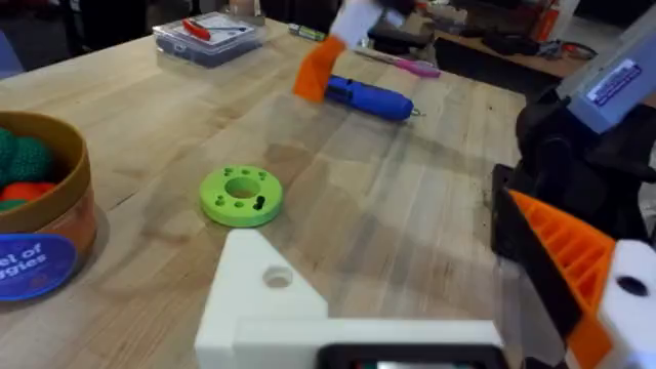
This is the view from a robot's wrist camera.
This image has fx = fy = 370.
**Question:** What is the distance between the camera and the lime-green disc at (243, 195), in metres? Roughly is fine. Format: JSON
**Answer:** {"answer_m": 0.42}

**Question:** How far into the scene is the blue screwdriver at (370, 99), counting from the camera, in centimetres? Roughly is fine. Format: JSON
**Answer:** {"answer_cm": 63}

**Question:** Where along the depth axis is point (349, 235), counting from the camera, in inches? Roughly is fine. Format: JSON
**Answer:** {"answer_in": 16}

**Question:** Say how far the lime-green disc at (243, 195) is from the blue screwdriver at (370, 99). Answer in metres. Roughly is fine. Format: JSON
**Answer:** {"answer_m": 0.31}

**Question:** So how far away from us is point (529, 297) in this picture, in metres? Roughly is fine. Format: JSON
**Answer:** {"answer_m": 0.38}

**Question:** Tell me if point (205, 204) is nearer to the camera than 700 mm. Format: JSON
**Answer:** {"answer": true}

